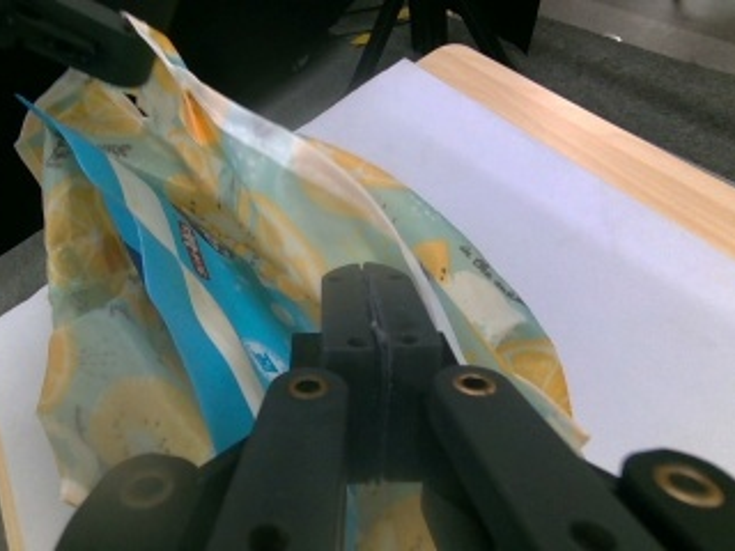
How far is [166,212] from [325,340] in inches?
4.53

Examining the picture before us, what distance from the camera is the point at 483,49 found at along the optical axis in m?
1.40

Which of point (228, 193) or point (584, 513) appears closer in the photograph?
point (584, 513)

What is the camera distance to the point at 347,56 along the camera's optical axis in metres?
1.66

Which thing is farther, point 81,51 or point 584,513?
point 81,51

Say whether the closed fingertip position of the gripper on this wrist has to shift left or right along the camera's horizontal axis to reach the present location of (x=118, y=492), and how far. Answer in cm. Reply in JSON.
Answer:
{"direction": "left", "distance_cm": 2.5}

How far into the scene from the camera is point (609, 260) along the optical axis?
0.37 m

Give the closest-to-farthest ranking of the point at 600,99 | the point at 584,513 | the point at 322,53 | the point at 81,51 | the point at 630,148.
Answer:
the point at 584,513, the point at 81,51, the point at 630,148, the point at 600,99, the point at 322,53

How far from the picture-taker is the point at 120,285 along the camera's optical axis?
193 millimetres

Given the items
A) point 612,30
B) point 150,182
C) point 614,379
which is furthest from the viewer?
point 612,30

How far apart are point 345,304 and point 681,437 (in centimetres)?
29.3

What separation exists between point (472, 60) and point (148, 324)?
0.47 meters

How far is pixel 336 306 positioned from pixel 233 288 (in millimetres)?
82

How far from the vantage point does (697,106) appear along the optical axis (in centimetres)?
129.5

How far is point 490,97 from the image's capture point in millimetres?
500

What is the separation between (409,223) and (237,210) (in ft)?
0.20

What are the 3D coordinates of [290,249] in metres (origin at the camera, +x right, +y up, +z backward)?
(-0.026, 0.009, -0.162)

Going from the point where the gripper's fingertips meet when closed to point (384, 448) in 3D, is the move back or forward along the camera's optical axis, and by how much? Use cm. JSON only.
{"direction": "back", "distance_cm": 3.0}

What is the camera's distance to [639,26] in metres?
1.49

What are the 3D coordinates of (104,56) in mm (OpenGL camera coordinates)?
(-88, 73, -158)

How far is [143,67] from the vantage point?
16.4cm

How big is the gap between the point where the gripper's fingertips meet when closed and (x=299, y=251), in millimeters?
54

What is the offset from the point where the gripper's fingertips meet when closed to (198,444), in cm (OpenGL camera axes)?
(-5.4, -5.0, -5.0)

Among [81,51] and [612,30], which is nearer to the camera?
[81,51]

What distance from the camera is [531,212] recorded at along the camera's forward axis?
40.3 cm

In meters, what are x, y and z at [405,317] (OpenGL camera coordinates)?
(0.006, -0.008, -0.090)

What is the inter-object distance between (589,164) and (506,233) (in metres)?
0.11
